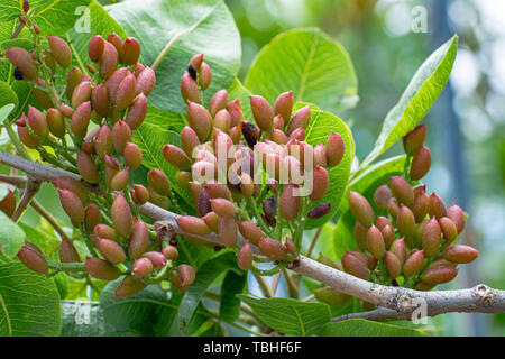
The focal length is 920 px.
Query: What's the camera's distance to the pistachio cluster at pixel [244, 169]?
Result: I'd estimate 43.1 cm.
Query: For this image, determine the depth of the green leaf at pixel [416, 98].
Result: The camera is 48.0 cm from the green leaf at pixel [416, 98].
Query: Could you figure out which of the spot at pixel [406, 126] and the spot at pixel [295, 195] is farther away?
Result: It would be the spot at pixel [406, 126].
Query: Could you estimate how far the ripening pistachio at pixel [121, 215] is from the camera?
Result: I'd say 42.2 cm.
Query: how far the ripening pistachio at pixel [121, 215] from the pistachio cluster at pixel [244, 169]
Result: About 6.1 cm apart.
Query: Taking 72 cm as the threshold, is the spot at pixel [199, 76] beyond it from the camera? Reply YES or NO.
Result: NO
